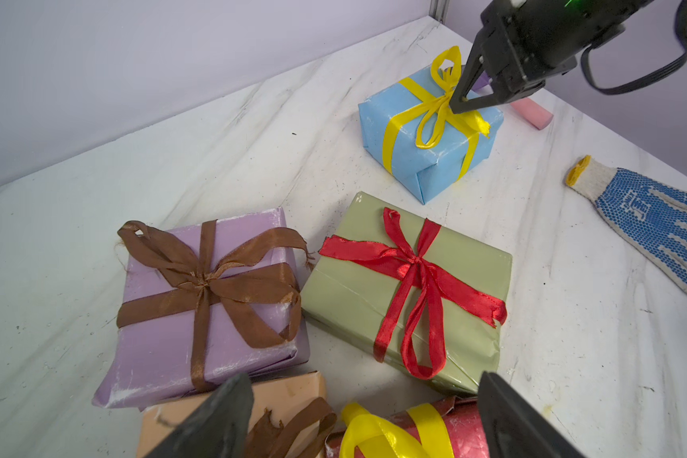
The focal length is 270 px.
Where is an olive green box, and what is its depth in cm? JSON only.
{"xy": [348, 294], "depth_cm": 24.0}
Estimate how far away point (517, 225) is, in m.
0.358
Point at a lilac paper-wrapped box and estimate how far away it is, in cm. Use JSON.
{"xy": [148, 374], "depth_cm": 19.4}
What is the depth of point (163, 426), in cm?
19.0
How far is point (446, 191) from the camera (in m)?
0.381
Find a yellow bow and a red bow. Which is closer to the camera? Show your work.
Yellow bow: at (398, 457), depth ≈ 17.0 cm
Red bow: at (398, 263), depth ≈ 25.2 cm
Depths: 17.0 < 25.2
Closer to the camera: yellow bow
